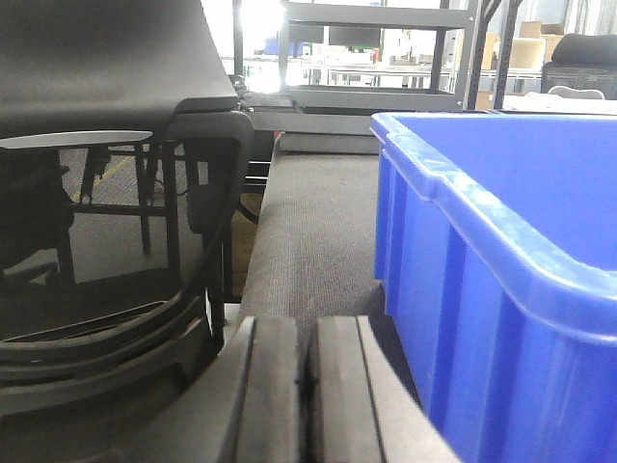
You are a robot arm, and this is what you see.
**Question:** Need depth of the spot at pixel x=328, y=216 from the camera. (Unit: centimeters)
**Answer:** Maybe 65.4 cm.

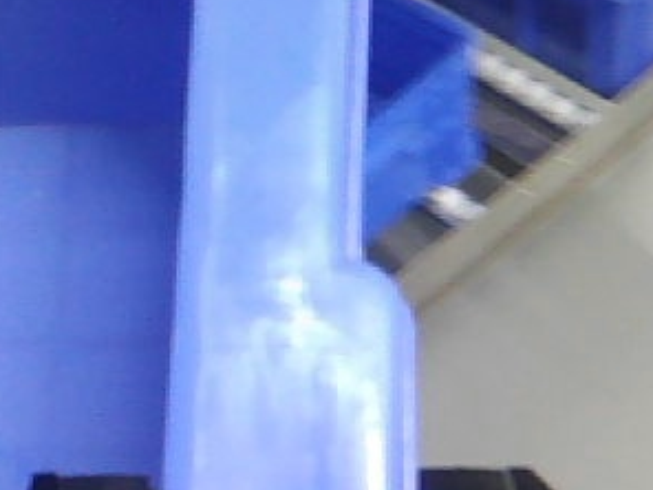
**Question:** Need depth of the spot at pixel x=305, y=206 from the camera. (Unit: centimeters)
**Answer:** Maybe 10.9 cm.

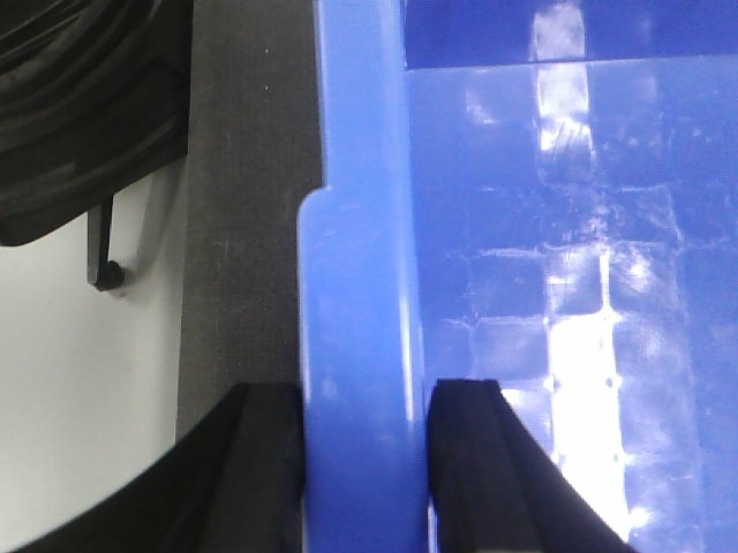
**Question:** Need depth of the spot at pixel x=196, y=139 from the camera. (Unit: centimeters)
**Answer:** Maybe 36.7 cm.

